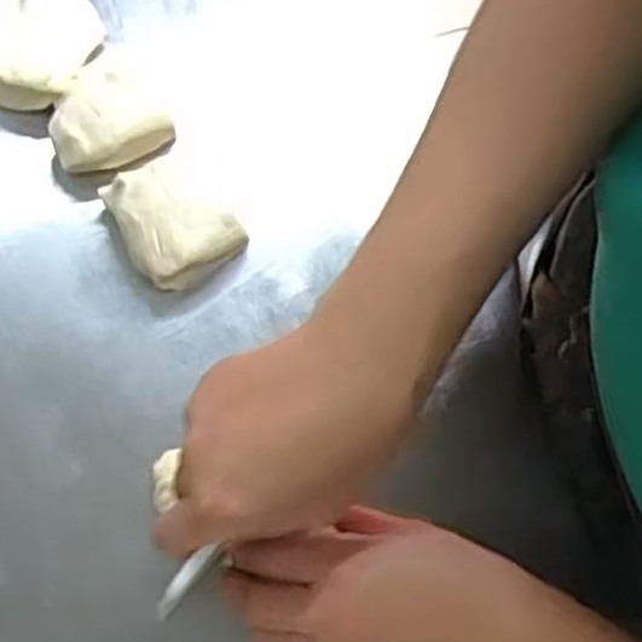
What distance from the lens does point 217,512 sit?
337 mm

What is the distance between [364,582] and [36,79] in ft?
1.06

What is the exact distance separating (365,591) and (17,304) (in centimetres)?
24.5

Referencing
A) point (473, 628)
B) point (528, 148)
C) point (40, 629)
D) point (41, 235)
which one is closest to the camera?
point (528, 148)

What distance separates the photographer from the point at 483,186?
330 mm

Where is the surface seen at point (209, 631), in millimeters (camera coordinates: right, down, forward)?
(-55, 154, 444)

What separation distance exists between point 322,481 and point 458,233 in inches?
4.06

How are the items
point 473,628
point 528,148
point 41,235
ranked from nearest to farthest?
point 528,148 < point 473,628 < point 41,235

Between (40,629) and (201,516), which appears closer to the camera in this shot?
(201,516)

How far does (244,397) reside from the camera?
34.8cm

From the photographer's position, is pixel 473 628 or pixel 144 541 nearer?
pixel 473 628

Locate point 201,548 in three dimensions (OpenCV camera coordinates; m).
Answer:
(-0.047, 0.090, 0.354)

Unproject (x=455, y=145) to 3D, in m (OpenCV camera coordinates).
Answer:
(0.047, -0.062, 0.336)

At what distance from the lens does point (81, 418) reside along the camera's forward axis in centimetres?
46.6

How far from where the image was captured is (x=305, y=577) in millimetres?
383

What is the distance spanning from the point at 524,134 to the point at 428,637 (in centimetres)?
19.7

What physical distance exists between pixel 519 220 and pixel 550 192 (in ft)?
0.05

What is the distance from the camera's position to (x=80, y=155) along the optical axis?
494 mm

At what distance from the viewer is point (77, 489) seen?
0.46 metres

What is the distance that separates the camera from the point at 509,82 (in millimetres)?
324

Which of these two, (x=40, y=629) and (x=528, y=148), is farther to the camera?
(x=40, y=629)

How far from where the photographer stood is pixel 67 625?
442 mm

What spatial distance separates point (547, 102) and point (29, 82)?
303mm
